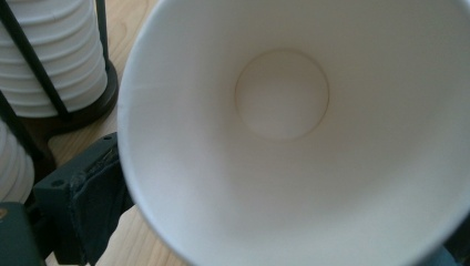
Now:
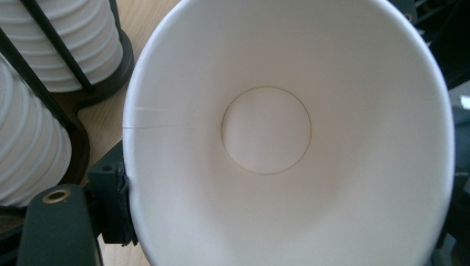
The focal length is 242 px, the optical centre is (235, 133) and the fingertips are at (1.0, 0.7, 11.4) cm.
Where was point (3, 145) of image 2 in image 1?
out of view
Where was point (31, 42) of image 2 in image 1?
[7, 65]
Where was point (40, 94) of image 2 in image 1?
[7, 119]
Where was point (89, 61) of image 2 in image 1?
[69, 88]
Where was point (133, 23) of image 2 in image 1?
[122, 55]
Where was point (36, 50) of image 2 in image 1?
[11, 73]
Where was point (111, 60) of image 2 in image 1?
[94, 89]
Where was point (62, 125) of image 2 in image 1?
[28, 153]
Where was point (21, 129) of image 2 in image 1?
out of view
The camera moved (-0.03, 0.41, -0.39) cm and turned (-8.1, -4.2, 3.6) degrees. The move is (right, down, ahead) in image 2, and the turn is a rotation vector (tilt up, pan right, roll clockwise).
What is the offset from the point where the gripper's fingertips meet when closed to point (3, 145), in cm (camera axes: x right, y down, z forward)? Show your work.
In image 1: out of view, so can't triangulate
Depth ~ 11.8 cm
Right of the camera = (x - centre x) * depth / focal length = (3 - 235) * 11.8 / 242 = -11.3 cm
Down from the camera = (y - centre y) * depth / focal length = (145 - 133) * 11.8 / 242 = 0.6 cm
Offset = (right, down, depth) - fingertips = (-11.3, 0.6, 11.8) - (1.0, 0.7, 11.4) = (-12.3, -0.1, 0.4) cm
Between the fingers? no
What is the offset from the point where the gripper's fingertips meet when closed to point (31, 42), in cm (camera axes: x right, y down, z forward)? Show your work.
In image 1: (7, 65)
Lens distortion: small
With the camera's turn undone = (7, 65) rotated by (8.1, 4.2, -3.6) degrees = (25, 46)
Parallax in x = 25 - 31 = -6 px, too small to triangulate
Depth ~ 15.0 cm
Right of the camera ~ -12.8 cm
Down from the camera ~ -5.7 cm
Offset = (right, down, depth) - fingertips = (-12.8, -5.7, 15.0) - (1.0, 0.7, 11.4) = (-13.8, -6.4, 3.6) cm
Between the fingers? no
